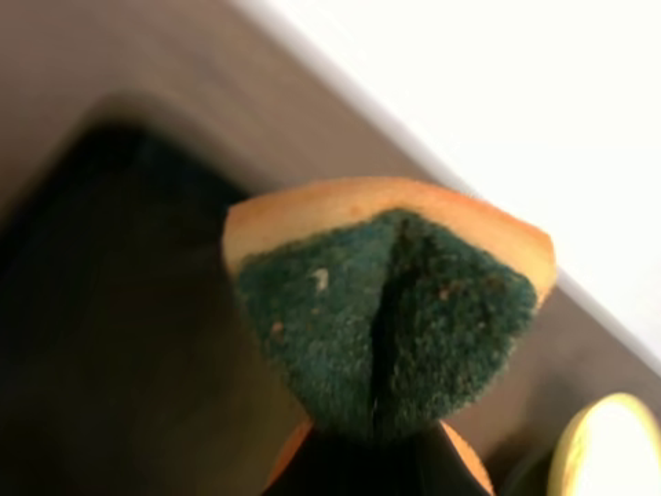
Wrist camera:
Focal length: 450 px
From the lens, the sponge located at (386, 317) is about 7 centimetres away.
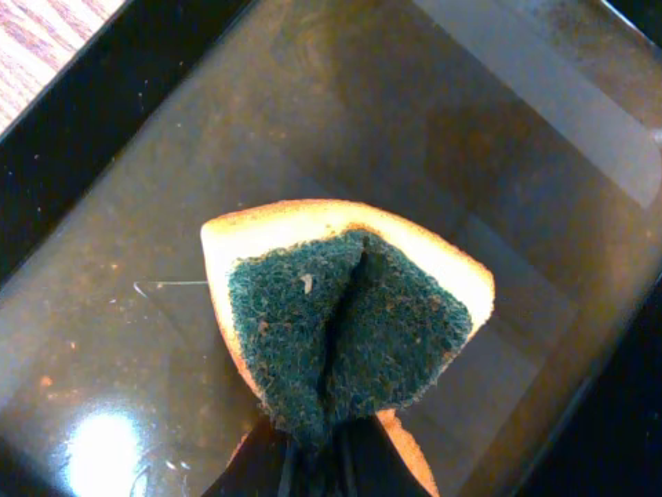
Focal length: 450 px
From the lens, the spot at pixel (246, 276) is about 7 centimetres away.
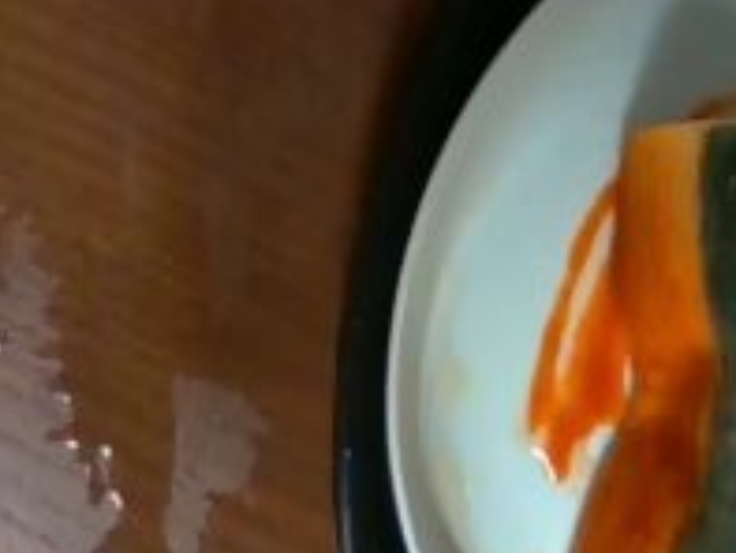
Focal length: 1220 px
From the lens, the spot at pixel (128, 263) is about 21 centimetres away.
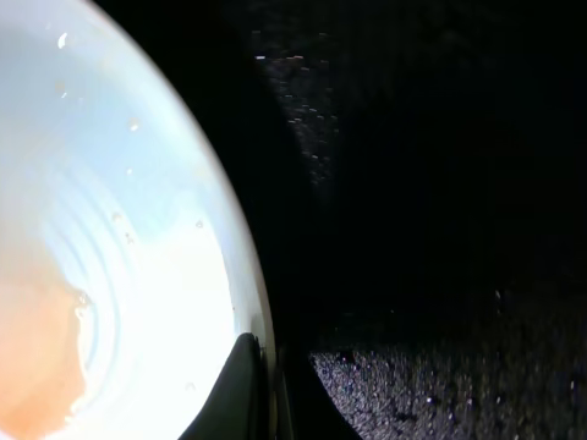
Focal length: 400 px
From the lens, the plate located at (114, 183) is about 10 centimetres away.
